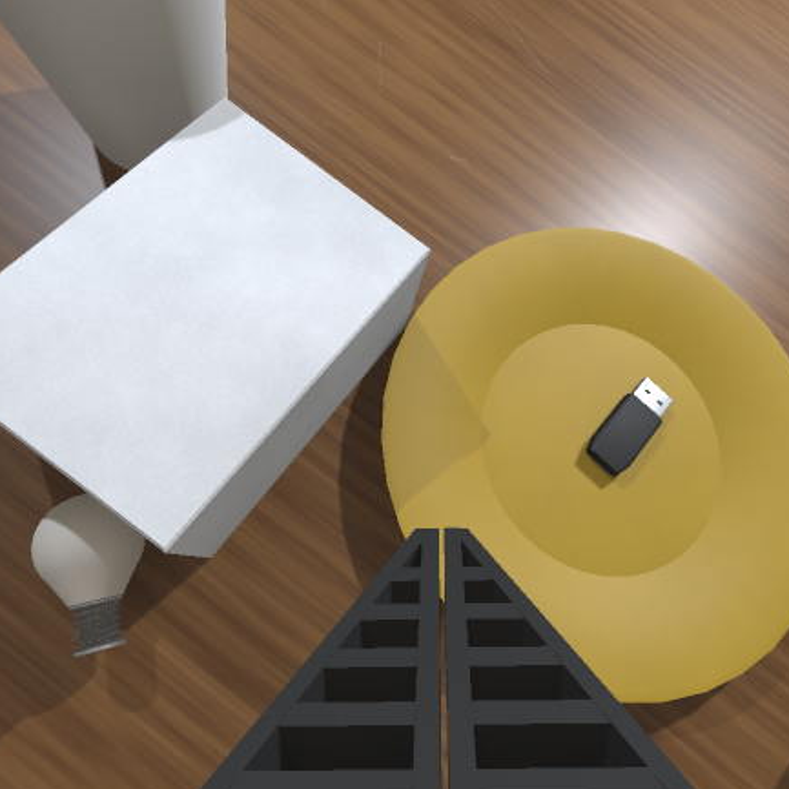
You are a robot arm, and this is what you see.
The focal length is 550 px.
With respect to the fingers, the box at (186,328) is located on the left.
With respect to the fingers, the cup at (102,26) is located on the left.
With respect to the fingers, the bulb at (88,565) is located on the left.
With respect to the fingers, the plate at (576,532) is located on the right.
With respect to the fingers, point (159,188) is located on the left.
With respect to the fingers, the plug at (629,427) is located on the right.
